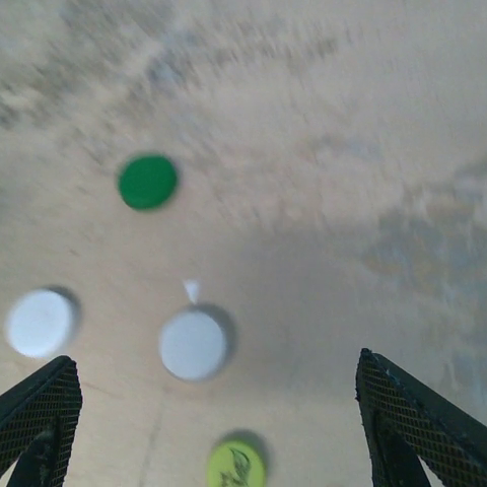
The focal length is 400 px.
To shift the view from the yellow cap at column 236, row 466 toward the white cap at column 41, row 324, should the camera pan left or right? Left
A cursor meant for the white cap at column 41, row 324 was placed on the yellow cap at column 236, row 466 by mistake. Which direction, as seen in this photo, corrects it: right or left? Left
